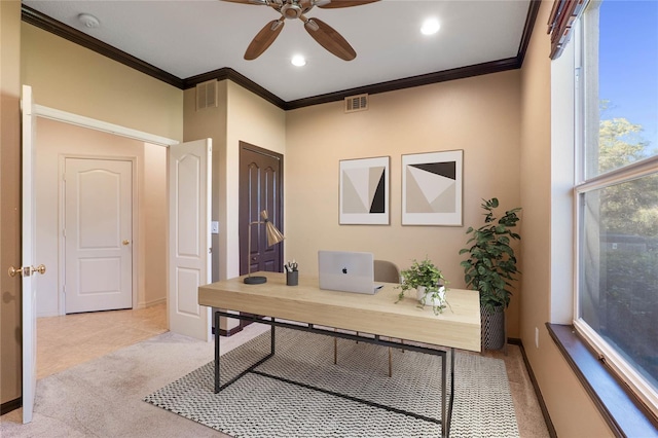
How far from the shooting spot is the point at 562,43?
1.63 meters

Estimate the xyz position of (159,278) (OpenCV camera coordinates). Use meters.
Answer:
(-2.60, 0.91, 4.70)

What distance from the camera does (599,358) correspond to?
138cm

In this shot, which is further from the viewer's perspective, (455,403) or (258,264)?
(258,264)

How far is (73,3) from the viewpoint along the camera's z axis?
2.29 meters

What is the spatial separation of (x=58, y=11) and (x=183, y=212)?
1.90 metres

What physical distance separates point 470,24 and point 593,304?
2.26 m

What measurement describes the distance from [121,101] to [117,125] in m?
0.26

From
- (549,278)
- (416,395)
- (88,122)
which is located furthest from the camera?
(88,122)

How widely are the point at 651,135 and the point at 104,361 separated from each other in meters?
3.90

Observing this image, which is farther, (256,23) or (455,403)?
(256,23)

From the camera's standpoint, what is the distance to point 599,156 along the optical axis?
1506mm

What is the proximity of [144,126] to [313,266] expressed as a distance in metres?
2.53

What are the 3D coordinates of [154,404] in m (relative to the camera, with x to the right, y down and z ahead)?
(-1.20, 1.28, 2.11)

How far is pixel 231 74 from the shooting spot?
3342 mm

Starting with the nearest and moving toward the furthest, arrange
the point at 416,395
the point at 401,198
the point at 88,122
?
the point at 416,395, the point at 88,122, the point at 401,198

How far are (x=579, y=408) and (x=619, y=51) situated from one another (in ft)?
5.10

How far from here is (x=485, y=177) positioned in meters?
3.23

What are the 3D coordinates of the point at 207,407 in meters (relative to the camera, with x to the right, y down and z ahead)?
(-0.82, 1.28, 2.07)

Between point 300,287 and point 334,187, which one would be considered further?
point 334,187

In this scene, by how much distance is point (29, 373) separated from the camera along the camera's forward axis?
190 cm

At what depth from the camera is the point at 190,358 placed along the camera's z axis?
111 inches

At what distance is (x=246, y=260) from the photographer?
11.8 ft
